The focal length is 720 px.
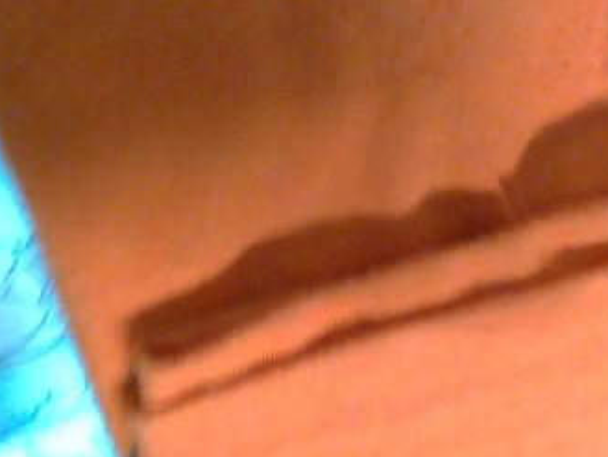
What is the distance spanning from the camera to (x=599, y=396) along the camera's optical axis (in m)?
0.139

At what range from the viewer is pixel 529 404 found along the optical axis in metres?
0.133

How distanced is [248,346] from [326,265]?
1.7 centimetres

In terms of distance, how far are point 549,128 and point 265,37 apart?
51 millimetres

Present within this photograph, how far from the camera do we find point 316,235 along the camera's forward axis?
0.360ft

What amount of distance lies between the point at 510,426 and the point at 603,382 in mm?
22

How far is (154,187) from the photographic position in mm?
98

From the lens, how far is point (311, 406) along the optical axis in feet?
0.381

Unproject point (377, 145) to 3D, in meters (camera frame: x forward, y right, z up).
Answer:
(0.108, 0.011, 0.012)

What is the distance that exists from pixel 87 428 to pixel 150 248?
0.098 feet

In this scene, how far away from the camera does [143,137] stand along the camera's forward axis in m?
0.095

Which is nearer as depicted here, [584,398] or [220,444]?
[220,444]

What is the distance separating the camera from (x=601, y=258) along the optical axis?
0.127m

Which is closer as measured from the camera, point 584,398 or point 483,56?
point 483,56

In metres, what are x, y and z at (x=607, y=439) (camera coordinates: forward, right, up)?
(0.146, 0.064, -0.044)

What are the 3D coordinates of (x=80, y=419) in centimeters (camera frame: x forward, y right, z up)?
(10.6, -3.3, -2.8)

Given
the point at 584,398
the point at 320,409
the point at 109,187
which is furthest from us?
the point at 584,398

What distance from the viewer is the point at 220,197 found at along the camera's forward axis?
102 millimetres

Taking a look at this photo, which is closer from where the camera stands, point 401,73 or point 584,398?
point 401,73

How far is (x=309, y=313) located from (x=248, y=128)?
30mm

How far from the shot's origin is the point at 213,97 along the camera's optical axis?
96mm

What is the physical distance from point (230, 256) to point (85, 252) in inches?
0.79

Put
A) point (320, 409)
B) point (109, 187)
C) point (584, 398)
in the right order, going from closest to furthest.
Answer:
point (109, 187), point (320, 409), point (584, 398)
